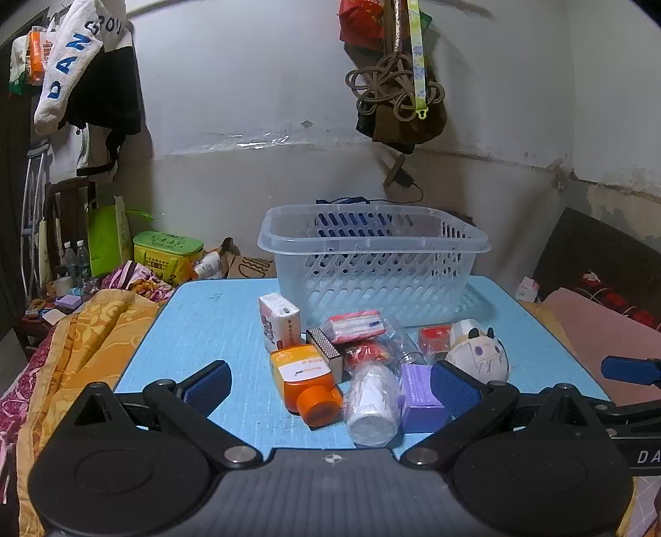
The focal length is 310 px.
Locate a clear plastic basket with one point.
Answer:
[374, 264]

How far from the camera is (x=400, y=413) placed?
240 mm

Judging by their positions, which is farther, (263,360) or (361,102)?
(361,102)

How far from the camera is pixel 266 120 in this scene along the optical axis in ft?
3.218

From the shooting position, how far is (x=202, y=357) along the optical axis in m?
0.341

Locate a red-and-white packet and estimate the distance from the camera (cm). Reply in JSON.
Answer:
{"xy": [357, 326], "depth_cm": 30.9}

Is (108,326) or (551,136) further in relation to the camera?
(551,136)

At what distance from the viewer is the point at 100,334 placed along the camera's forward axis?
70.8cm

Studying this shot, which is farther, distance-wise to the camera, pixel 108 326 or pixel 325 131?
pixel 325 131

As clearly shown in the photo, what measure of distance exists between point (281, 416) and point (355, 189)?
3.244ft

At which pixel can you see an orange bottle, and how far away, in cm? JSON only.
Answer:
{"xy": [304, 382], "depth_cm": 25.9}

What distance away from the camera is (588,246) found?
92.4 centimetres

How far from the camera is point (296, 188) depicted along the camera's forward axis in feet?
3.608

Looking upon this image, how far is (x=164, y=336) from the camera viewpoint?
373mm

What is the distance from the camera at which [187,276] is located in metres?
1.081

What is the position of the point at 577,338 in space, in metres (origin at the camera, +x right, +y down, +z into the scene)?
(0.746, 0.137, 0.701)

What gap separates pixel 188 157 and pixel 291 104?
1.444 ft

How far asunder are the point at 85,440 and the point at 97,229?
3.907 feet

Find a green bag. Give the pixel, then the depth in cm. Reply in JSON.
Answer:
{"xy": [108, 240], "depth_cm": 91.3}

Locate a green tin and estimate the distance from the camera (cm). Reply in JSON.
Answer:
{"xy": [169, 248], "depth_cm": 103.8}

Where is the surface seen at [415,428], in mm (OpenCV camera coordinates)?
(76, 121, 251)

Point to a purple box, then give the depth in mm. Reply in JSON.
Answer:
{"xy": [419, 393], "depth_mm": 251}

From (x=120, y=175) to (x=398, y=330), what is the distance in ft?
4.215
